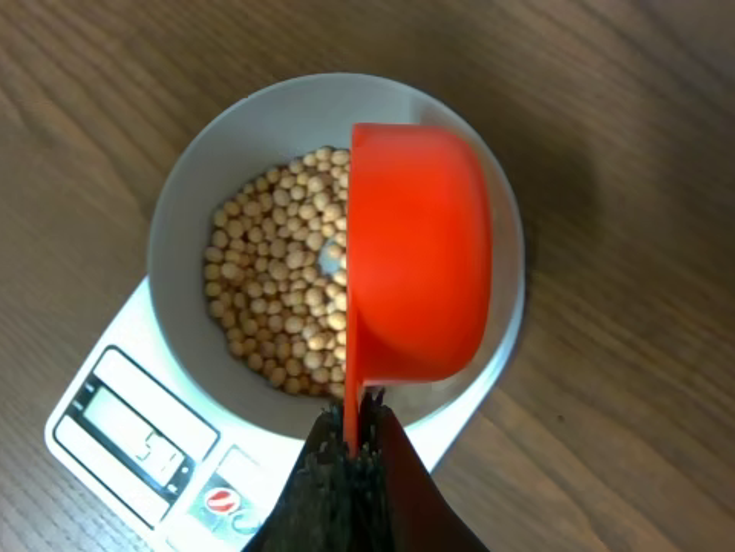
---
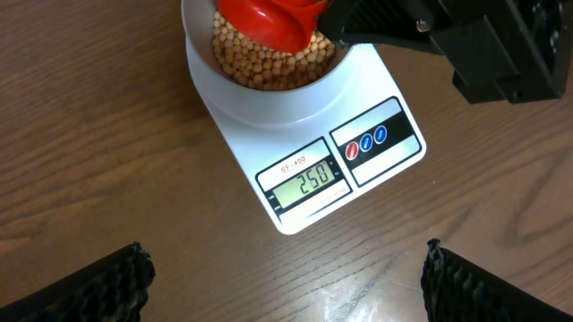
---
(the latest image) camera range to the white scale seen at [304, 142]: 9.7 in
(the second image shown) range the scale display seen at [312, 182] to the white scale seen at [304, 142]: 1.4 in
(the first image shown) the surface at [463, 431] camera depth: 8.9 in
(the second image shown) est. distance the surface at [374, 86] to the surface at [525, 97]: 6.4 in
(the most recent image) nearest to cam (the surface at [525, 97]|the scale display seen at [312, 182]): the surface at [525, 97]
